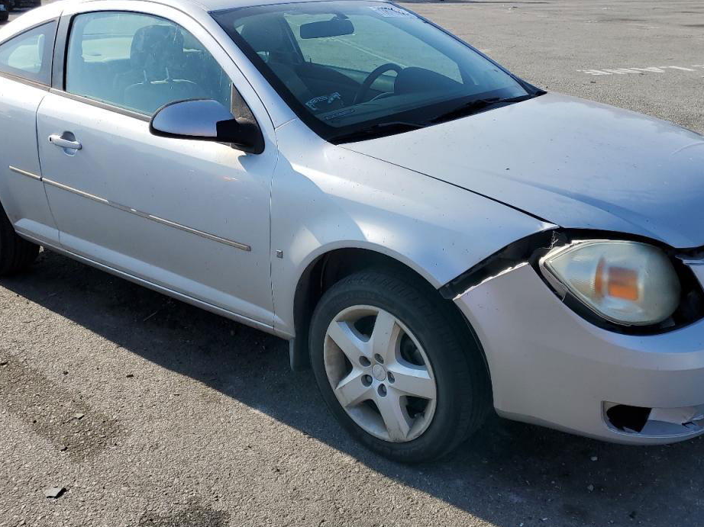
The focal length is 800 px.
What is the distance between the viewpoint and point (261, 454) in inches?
119

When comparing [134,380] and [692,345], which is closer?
[692,345]

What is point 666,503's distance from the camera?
2695 mm

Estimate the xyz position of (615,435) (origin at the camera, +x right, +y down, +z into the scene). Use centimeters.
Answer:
(82, 54, 249)

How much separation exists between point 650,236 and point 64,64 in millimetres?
2898

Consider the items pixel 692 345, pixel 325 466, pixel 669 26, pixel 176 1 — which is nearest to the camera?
pixel 692 345

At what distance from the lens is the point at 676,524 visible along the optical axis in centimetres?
260

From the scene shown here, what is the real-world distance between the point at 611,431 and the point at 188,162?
1895 mm

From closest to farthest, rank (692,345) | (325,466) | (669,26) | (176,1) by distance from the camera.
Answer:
(692,345), (325,466), (176,1), (669,26)

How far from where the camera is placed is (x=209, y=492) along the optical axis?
2811 millimetres

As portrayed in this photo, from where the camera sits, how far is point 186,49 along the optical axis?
3.40 m

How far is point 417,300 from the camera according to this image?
261cm

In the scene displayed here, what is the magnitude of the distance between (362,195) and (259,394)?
45.2 inches

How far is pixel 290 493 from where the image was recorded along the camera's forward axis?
2798 millimetres

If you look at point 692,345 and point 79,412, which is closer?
point 692,345

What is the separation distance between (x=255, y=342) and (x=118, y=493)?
1.21 m

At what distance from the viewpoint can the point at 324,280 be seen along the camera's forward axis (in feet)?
10.1

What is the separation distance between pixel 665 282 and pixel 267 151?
58.7 inches

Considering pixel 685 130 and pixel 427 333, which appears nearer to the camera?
pixel 427 333

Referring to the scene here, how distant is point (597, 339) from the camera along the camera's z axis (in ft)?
7.76

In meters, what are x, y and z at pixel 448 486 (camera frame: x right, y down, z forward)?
(0.34, 0.78, 2.82)

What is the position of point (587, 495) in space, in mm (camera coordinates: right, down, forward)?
(807, 794, 2747)

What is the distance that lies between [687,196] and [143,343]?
2566 millimetres
